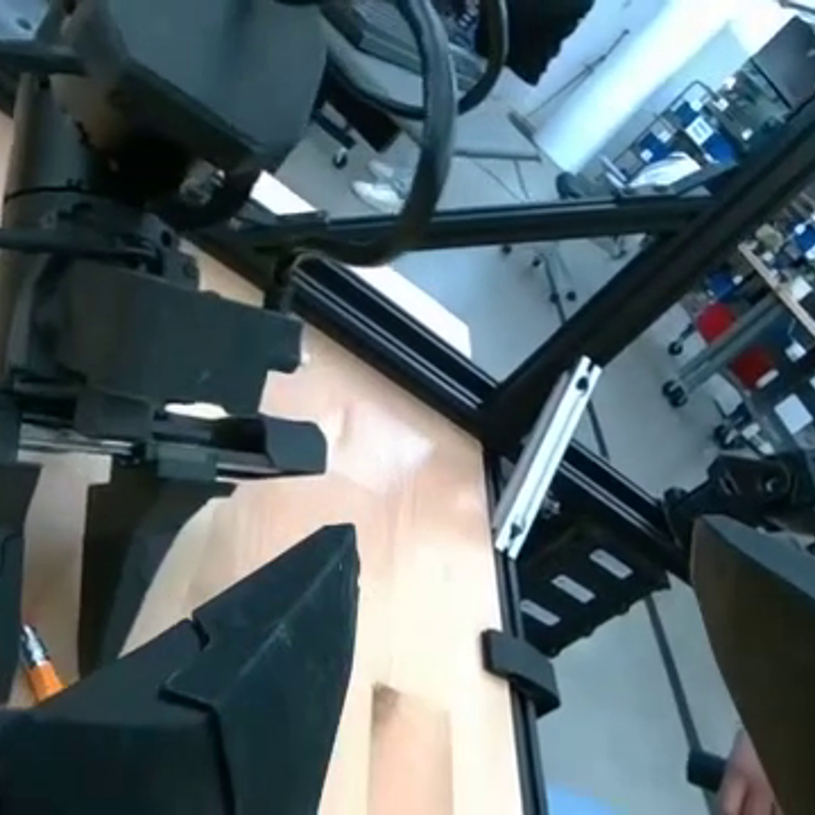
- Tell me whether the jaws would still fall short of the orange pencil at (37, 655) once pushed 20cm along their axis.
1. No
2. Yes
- 1. No
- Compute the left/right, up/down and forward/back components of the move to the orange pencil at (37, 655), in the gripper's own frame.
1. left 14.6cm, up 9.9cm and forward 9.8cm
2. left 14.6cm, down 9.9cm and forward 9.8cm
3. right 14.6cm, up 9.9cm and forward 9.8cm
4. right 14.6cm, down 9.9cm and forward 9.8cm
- 2. left 14.6cm, down 9.9cm and forward 9.8cm
